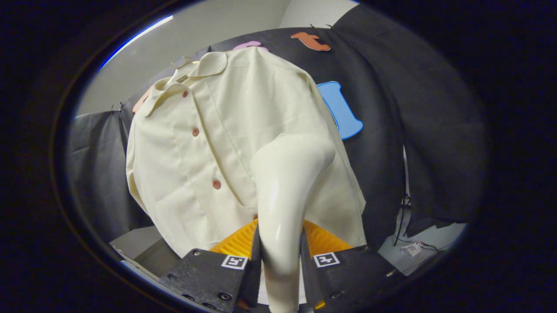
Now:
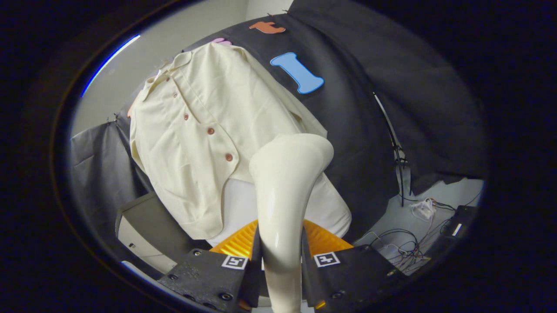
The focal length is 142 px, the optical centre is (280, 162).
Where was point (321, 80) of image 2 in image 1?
[360, 124]
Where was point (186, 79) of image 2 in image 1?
[215, 101]
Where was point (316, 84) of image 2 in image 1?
[355, 130]
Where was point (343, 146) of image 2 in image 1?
[363, 197]
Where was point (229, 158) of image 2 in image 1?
hidden
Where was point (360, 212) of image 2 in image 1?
hidden
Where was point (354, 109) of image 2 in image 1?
[384, 161]
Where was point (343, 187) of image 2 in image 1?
hidden
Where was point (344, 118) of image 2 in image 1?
[373, 169]
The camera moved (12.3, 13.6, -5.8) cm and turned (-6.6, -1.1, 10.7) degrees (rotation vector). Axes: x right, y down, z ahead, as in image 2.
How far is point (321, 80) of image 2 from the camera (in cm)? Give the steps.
In image 1: (360, 124)
Lens distortion: too large to triangulate
Estimated depth ≈ 57.5 cm
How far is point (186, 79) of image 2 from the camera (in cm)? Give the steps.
In image 1: (215, 101)
Lens distortion: too large to triangulate
Estimated depth ≈ 25.8 cm
